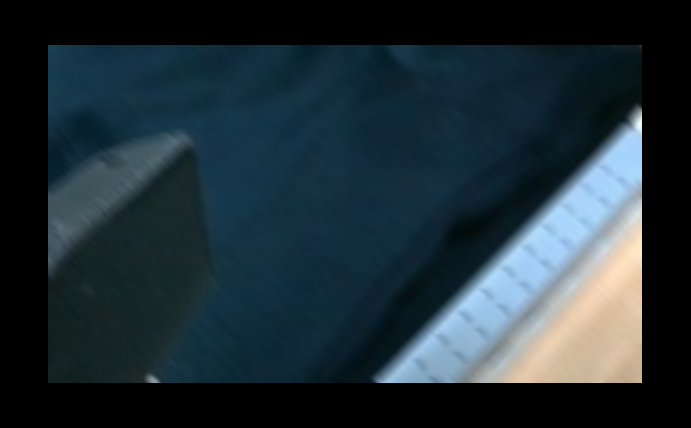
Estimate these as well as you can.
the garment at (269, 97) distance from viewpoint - 222 mm
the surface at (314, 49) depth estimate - 227 mm
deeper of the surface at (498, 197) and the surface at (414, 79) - the surface at (414, 79)
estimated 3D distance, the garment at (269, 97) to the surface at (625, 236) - 127 mm
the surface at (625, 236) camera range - 206 mm
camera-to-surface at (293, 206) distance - 172 mm
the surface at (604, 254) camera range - 194 mm
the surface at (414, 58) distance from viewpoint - 216 mm
